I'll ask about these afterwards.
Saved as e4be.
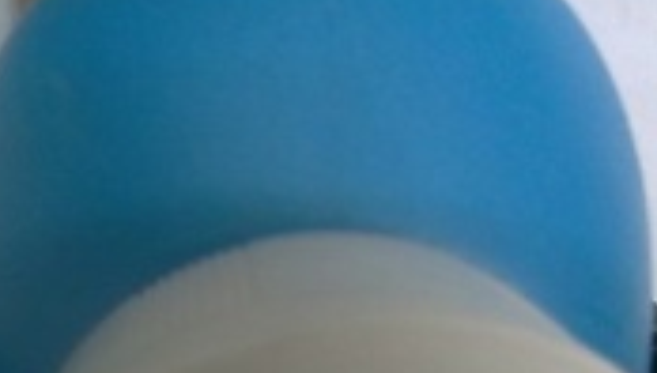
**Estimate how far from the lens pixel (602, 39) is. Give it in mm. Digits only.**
423

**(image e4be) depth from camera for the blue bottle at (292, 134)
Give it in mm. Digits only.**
84

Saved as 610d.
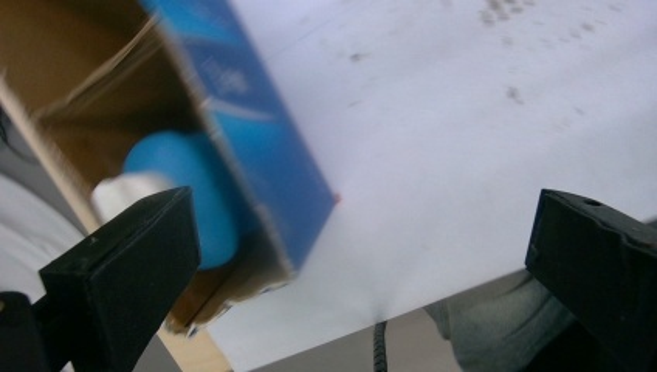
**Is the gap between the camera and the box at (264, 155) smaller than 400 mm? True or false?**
true

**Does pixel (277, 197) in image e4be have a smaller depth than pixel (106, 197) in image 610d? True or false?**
true

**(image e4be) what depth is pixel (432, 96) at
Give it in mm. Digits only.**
89

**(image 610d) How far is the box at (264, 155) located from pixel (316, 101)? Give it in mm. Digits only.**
128

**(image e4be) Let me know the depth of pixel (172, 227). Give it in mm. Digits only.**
81

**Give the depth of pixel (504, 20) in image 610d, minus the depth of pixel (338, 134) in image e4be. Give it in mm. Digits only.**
200

